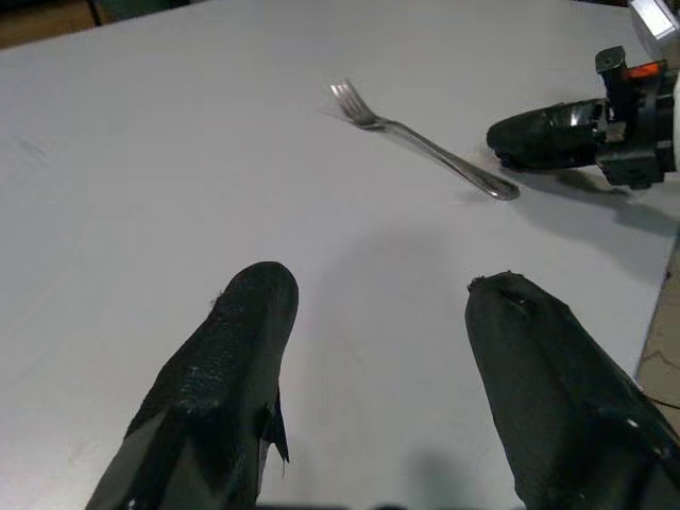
The real-world distance between the point at column 639, row 400 and the point at column 5, row 248 is approximately 31.7 cm.
Taking depth into account, the point at column 350, row 479 and the point at column 165, row 283 are 14.3 cm apart.
The nearer to the camera, of the point at column 613, row 376 and the point at column 350, row 479, is the point at column 613, row 376.
Of the point at column 165, row 283 and the point at column 639, row 400, the one in front from the camera's view is the point at column 639, row 400.
